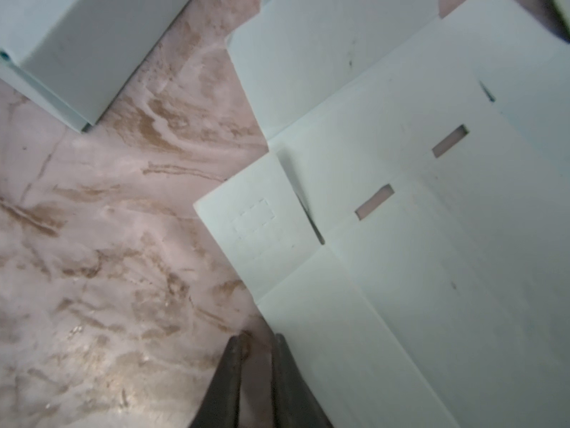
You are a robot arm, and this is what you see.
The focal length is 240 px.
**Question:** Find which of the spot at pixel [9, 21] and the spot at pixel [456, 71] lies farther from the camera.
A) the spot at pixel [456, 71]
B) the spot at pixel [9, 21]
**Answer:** A) the spot at pixel [456, 71]

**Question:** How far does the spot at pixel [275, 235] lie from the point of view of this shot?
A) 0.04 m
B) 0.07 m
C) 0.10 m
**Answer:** C) 0.10 m

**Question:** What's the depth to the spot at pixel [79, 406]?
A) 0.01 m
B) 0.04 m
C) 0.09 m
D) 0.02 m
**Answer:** C) 0.09 m

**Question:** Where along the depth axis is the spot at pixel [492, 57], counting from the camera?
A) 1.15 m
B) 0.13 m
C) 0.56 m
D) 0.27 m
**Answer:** B) 0.13 m

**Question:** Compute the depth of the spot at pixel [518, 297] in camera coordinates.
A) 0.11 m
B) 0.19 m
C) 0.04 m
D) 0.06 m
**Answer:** A) 0.11 m

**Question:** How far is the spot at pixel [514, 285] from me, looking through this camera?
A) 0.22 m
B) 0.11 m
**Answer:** B) 0.11 m

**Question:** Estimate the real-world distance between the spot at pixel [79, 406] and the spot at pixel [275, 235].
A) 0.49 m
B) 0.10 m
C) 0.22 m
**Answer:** B) 0.10 m

